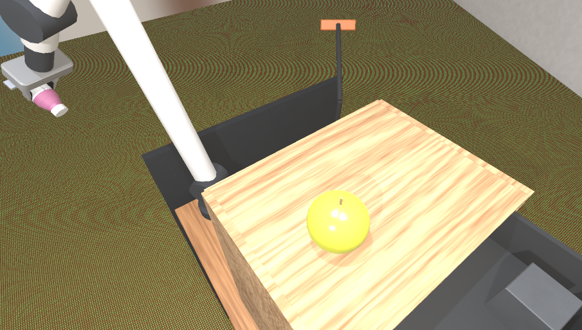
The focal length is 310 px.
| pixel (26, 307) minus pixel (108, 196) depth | -1.6 feet. |
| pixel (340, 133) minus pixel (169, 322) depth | -3.3 feet. |
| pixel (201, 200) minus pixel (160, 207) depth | -3.9 feet. |
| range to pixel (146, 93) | 1.8 feet. |
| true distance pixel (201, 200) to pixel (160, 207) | 4.4 feet. |
